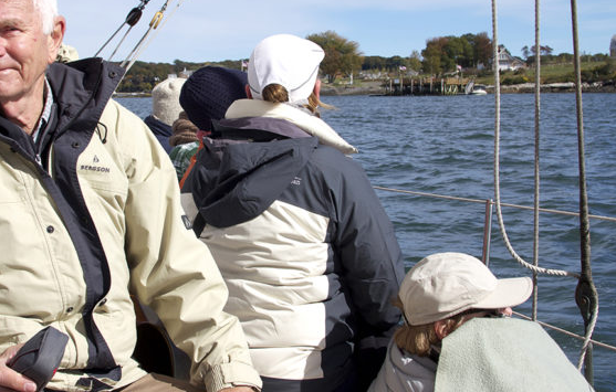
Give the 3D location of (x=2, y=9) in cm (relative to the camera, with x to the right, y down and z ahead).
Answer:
(-73, -45, 174)

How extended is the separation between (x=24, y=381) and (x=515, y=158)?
1961 cm

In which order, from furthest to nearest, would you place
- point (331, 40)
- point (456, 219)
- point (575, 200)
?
point (331, 40)
point (575, 200)
point (456, 219)

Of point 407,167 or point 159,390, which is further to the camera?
point 407,167

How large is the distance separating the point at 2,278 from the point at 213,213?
71 cm

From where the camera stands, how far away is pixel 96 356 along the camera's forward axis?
1760 millimetres

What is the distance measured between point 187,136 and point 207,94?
836 millimetres

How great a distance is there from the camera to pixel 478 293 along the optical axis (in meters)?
2.08

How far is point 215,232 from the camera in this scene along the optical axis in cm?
225

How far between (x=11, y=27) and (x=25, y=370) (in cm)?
83

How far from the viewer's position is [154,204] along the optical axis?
1.91 metres

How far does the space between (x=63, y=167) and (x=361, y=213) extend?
0.88 meters

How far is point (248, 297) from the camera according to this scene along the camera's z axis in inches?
85.4

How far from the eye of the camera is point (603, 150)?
923 inches

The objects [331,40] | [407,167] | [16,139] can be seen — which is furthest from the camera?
[331,40]

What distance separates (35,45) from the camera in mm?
1799

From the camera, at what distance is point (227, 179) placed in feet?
7.26

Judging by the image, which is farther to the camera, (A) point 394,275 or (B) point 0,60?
(A) point 394,275

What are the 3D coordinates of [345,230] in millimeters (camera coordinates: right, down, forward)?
(112, 102, 2217)

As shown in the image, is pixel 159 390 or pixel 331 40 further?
pixel 331 40

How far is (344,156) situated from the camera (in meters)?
2.33

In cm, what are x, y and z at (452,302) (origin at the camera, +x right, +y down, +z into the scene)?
(40, 29, 206)

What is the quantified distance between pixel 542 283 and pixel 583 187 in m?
5.54
